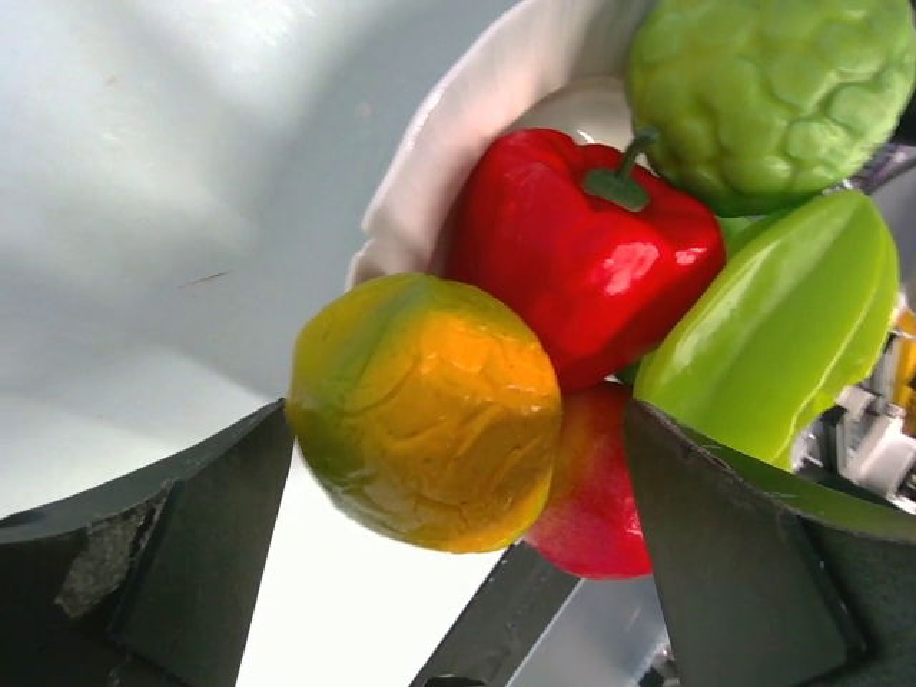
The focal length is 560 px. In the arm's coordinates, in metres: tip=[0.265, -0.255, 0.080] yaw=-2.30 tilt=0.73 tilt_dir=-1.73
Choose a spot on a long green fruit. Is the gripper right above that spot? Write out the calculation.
Long green fruit: at (779, 337)
Going straight down, the gripper lands at: (455, 414)
Offset right in the picture: about 0.074 m
Offset up in the picture: about 0.018 m
Picture right, in the arm's axes = (cos(yaw), sin(yaw)) = (cos(-2.30), sin(-2.30)) = (-0.666, -0.746)
Picture up, in the arm's axes = (-sin(yaw), cos(yaw)) = (0.746, -0.666)
Move = offset right * picture right + offset up * picture up = 0.074 * (-0.666, -0.746) + 0.018 * (0.746, -0.666) = (-0.036, -0.067) m
New position = tip + move = (0.265, -0.255) + (-0.036, -0.067) = (0.229, -0.322) m
Length of the move = sqrt((-0.036)^2 + (-0.067)^2) = 0.076 m
Lined up (within 0.02 m)? 0.076 >= 0.02, so no
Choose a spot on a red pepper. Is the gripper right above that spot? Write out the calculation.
Red pepper: at (586, 252)
Going straight down, the gripper lands at: (455, 414)
Offset right in the picture: about 0.035 m
Offset up in the picture: about 0.041 m
Picture right, in the arm's axes = (cos(yaw), sin(yaw)) = (cos(-2.30), sin(-2.30)) = (-0.666, -0.746)
Picture up, in the arm's axes = (-sin(yaw), cos(yaw)) = (0.746, -0.666)
Move = offset right * picture right + offset up * picture up = 0.035 * (-0.666, -0.746) + 0.041 * (0.746, -0.666) = (0.007, -0.053) m
New position = tip + move = (0.265, -0.255) + (0.007, -0.053) = (0.272, -0.308) m
Length of the move = sqrt(0.007^2 + (-0.053)^2) = 0.053 m
Lined up (within 0.02 m)? 0.053 >= 0.02, so no
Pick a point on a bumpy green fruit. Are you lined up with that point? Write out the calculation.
Bumpy green fruit: at (773, 93)
Going straight down, the gripper lands at: (455, 414)
Offset right in the picture: about 0.081 m
Offset up in the picture: about 0.075 m
Picture right, in the arm's axes = (cos(yaw), sin(yaw)) = (cos(-2.30), sin(-2.30)) = (-0.666, -0.746)
Picture up, in the arm's axes = (-sin(yaw), cos(yaw)) = (0.746, -0.666)
Move = offset right * picture right + offset up * picture up = 0.081 * (-0.666, -0.746) + 0.075 * (0.746, -0.666) = (0.002, -0.110) m
New position = tip + move = (0.265, -0.255) + (0.002, -0.110) = (0.267, -0.365) m
Length of the move = sqrt(0.002^2 + (-0.110)^2) = 0.110 m
Lined up (within 0.02 m)? 0.110 >= 0.02, so no
